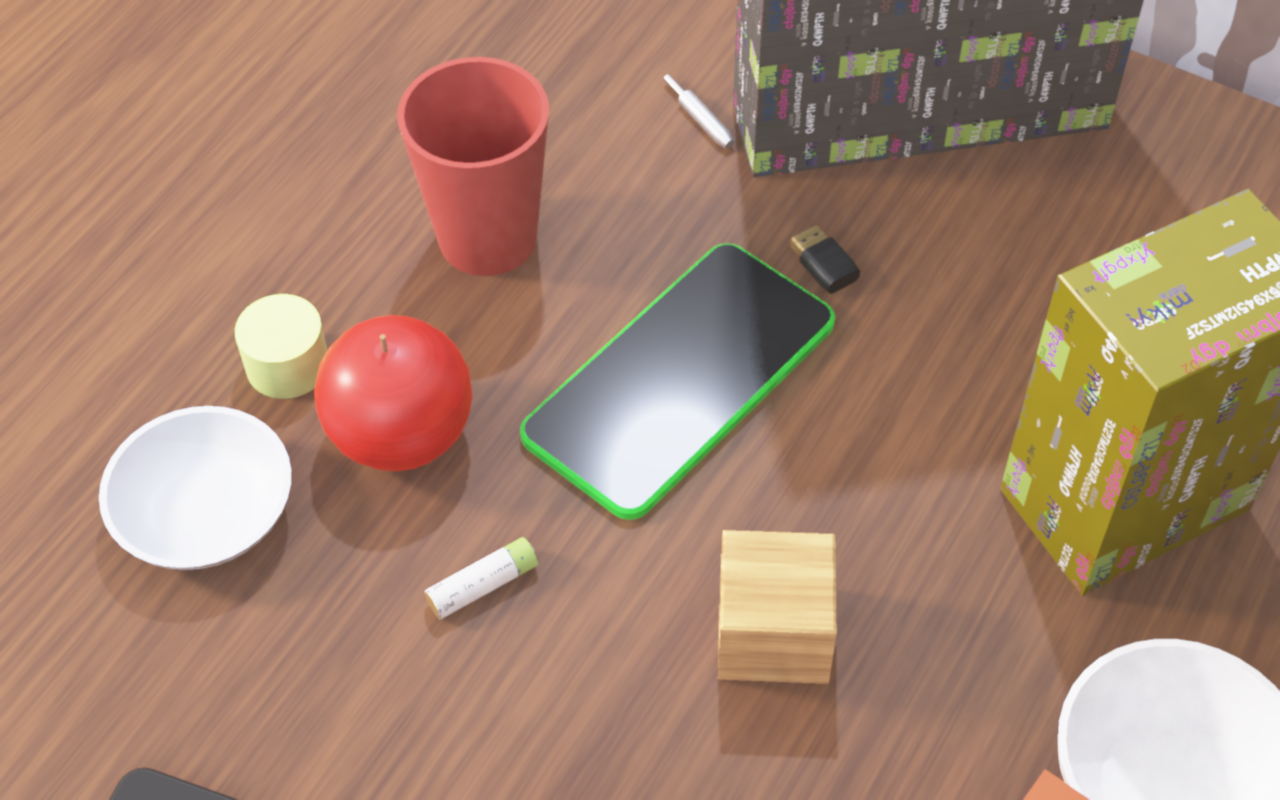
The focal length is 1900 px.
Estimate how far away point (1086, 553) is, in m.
0.819
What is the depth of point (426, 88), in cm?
90.3
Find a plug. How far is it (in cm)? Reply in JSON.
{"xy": [702, 114], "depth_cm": 99.7}
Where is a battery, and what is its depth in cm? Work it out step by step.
Location: (481, 578)
Opposite edges: (430, 606), (533, 549)
Size in pixels = sqrt((533 - 430)^2 + (606 - 549)^2) = 118 px
Actual size ≈ 5.2 cm
Depth = focal length * actual size / size in pixels = 1900 * 5.2 / 118 = 83.7 cm
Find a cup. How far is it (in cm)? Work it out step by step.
Location: (475, 129)
Opposite edges: (458, 269), (478, 57)
Size in pixels = sqrt((478 - 458)^2 + (269 - 57)^2) = 213 px
Actual size ≈ 10.5 cm
Depth = focal length * actual size / size in pixels = 1900 * 10.5 / 213 = 93.7 cm
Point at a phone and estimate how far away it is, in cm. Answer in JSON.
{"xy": [676, 380], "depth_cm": 89.9}
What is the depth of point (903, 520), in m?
0.863
